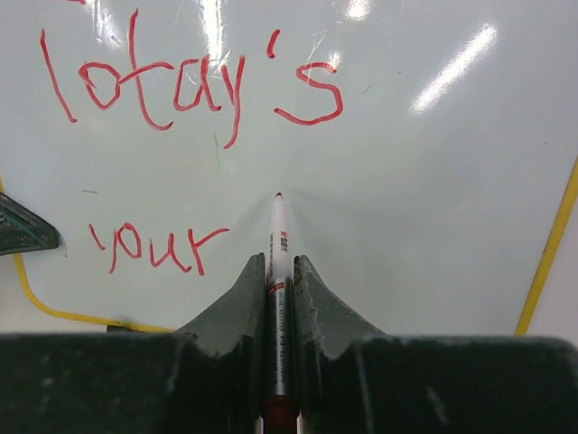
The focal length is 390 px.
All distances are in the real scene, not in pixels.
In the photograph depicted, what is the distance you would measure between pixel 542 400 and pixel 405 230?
195mm

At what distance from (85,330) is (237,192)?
18.9cm

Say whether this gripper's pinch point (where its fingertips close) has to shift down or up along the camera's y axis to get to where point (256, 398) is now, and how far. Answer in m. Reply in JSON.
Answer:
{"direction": "down", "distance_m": 0.025}

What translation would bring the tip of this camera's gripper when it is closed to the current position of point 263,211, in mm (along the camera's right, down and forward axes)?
(-12, -21, 82)

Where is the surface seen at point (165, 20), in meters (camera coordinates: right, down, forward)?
(-0.063, -0.101, 0.199)

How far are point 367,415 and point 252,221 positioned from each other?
20.5cm

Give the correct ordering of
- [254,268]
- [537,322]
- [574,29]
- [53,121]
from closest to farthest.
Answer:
[254,268] < [574,29] < [53,121] < [537,322]

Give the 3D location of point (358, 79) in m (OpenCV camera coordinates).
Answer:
(0.035, -0.069, 0.194)

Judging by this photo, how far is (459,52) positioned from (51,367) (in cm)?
20.0

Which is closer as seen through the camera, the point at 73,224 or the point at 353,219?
the point at 353,219

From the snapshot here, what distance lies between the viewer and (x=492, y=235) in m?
0.213

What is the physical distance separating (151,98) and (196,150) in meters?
0.038

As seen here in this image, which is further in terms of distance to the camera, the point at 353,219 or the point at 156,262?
the point at 156,262

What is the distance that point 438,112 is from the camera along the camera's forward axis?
0.194 metres

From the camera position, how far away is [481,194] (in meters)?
0.206

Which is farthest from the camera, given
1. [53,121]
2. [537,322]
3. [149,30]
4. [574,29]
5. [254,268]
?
[537,322]

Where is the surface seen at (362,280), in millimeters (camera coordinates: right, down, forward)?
(45, 39, 237)

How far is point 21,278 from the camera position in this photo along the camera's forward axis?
286mm

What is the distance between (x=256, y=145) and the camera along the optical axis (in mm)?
217

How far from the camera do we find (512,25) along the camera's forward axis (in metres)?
0.173

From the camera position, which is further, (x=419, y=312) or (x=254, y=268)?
(x=419, y=312)

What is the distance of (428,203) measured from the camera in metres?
0.212

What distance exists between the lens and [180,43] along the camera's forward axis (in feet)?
0.666

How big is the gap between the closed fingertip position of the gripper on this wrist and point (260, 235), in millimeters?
90

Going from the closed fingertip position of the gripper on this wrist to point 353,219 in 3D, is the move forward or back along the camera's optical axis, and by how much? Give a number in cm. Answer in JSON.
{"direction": "forward", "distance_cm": 7.4}

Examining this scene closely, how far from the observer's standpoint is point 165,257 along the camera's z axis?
10.11 inches

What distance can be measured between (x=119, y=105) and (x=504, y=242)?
229 mm
